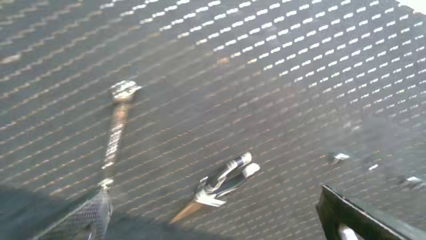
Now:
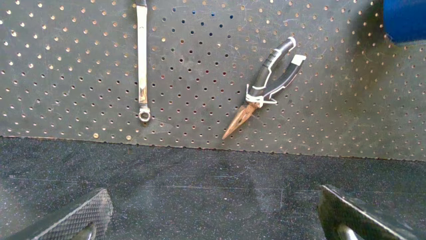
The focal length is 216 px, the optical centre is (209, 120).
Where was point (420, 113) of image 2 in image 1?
hidden
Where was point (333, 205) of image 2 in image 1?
on the gripper
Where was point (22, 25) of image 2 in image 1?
out of view
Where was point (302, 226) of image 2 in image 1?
out of view
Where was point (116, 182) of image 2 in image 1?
out of view
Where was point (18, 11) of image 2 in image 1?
out of view
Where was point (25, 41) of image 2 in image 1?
out of view
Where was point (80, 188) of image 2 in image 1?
out of view
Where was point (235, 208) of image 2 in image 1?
out of view
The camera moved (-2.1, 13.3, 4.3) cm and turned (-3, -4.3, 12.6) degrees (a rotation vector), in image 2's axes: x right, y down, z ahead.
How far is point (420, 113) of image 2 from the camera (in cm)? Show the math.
Match in image 1: hidden, so can't triangulate
Estimated depth ≈ 37.1 cm
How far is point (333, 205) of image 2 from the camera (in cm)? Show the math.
Match in image 1: it moves with the camera, so can't triangulate
Estimated depth ≈ 8.6 cm
